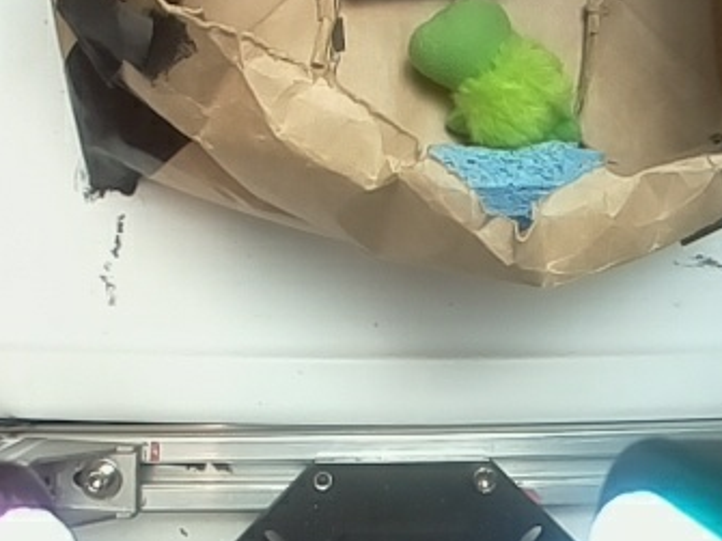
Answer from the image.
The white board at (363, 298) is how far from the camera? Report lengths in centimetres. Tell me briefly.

Seen from the camera, the white board at (363, 298) lies at a depth of 29.0cm.

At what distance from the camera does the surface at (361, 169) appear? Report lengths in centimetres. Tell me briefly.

The surface at (361, 169) appears at a camera distance of 16.8cm.

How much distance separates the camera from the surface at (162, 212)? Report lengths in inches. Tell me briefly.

Relative to the camera, the surface at (162, 212) sits at a depth of 11.3in.

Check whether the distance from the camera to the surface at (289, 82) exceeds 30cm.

No

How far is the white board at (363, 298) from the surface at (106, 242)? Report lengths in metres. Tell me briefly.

The Euclidean distance from the white board at (363, 298) to the surface at (106, 242) measures 0.107m.

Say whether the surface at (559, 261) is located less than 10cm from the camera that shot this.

No

